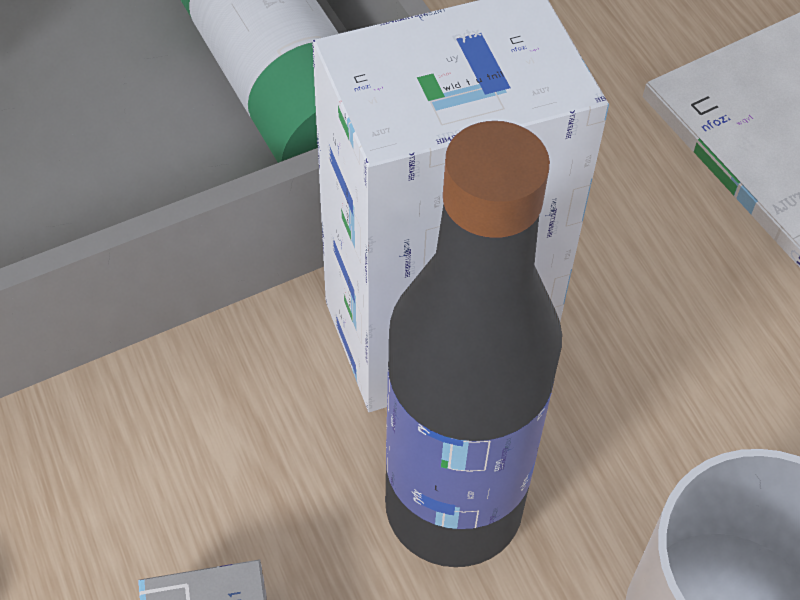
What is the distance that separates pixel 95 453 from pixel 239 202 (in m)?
0.128

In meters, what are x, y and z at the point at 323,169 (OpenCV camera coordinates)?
(-0.031, -0.053, 0.529)

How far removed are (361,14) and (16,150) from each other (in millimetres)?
191

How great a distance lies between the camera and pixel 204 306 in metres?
0.611

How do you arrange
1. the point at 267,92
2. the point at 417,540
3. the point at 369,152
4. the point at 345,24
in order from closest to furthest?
the point at 369,152 → the point at 417,540 → the point at 267,92 → the point at 345,24

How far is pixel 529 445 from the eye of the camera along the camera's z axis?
18.80 inches

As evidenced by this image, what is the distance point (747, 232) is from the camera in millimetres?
650

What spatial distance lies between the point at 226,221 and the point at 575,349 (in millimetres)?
173

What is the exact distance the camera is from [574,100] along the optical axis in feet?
1.515

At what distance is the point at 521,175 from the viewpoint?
0.371 meters

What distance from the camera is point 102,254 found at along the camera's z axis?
1.791 feet

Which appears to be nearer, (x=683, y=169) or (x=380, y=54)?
(x=380, y=54)

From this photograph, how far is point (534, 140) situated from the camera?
0.378m

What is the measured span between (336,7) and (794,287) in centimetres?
28.8

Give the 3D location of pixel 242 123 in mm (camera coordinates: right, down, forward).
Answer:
(-82, -92, 679)

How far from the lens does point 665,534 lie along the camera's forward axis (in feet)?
1.563

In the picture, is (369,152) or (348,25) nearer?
(369,152)
